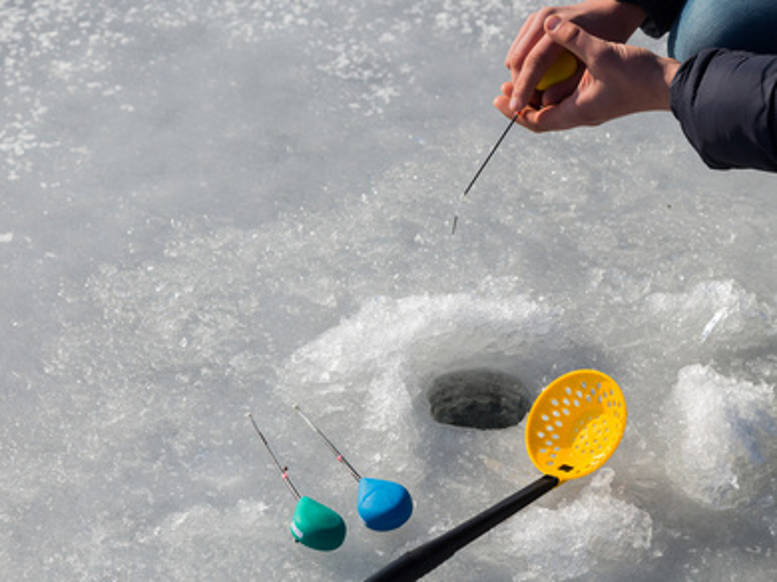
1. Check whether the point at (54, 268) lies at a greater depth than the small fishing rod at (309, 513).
Yes
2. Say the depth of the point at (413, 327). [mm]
2256 mm
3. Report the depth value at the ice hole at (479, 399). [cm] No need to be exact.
225 cm
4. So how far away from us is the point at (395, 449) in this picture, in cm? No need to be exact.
211 cm
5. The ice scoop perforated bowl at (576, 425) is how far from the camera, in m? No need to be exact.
2.08 m
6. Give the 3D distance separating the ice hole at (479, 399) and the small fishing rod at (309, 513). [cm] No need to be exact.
38 cm
